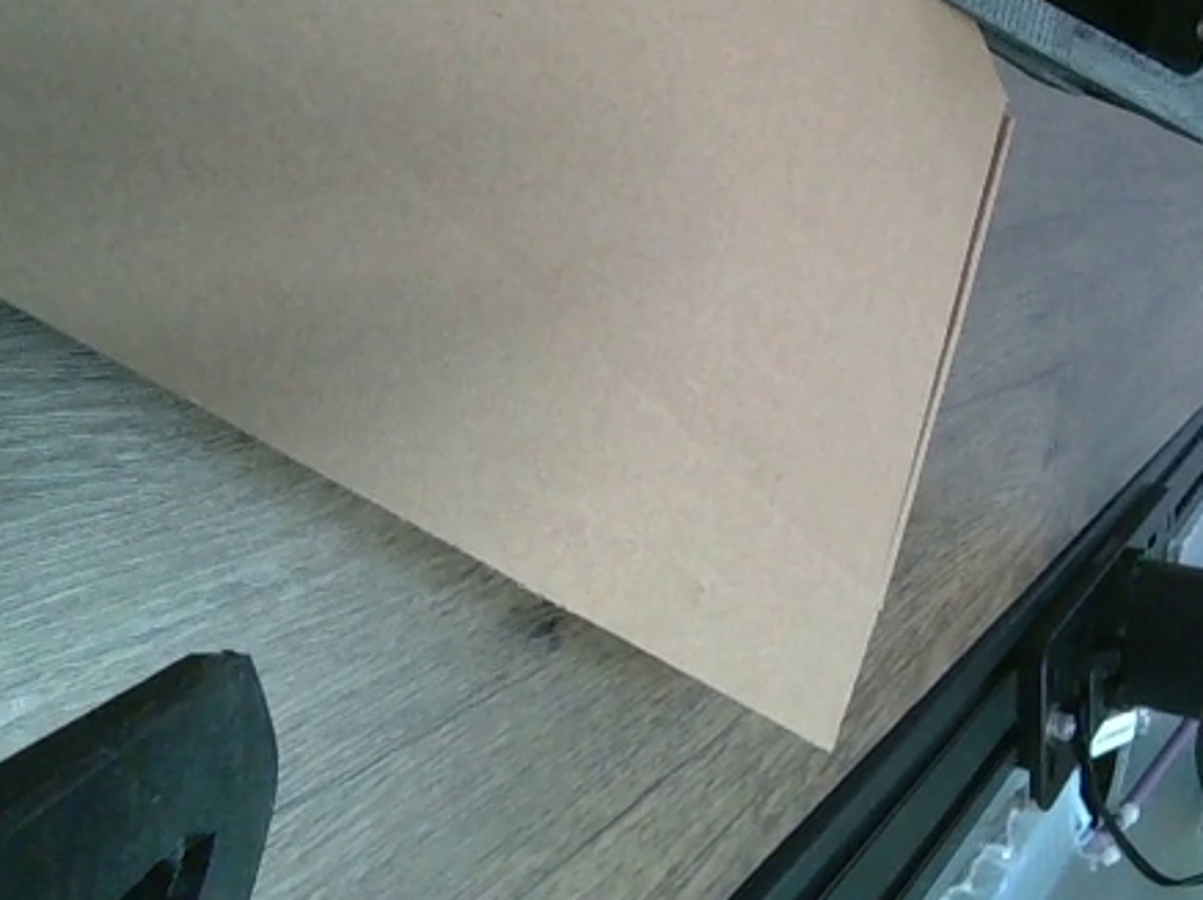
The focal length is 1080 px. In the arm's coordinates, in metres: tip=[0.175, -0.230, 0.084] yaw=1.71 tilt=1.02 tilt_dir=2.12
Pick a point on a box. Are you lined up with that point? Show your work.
Box: at (422, 48)
Going straight down, the gripper lands at: (234, 560)
Offset right in the image ≈ 0.008 m
Offset up in the image ≈ 0.064 m
Image right, in the arm's axes = (cos(yaw), sin(yaw)) = (cos(1.71), sin(1.71)) = (-0.139, 0.990)
Image up, in the arm's axes = (-sin(yaw), cos(yaw)) = (-0.990, -0.139)
Move = offset right × image right + offset up × image up = 0.008 × (-0.139, 0.990) + 0.064 × (-0.990, -0.139) = (-0.064, -0.001) m
Goal = tip + move = (0.175, -0.230) + (-0.064, -0.001) = (0.111, -0.231) m
Distance to move = √((-0.064)² + (-0.001)²) = 0.064 m
Lined up (within 0.02 m)? 0.064 ≥ 0.02, so no
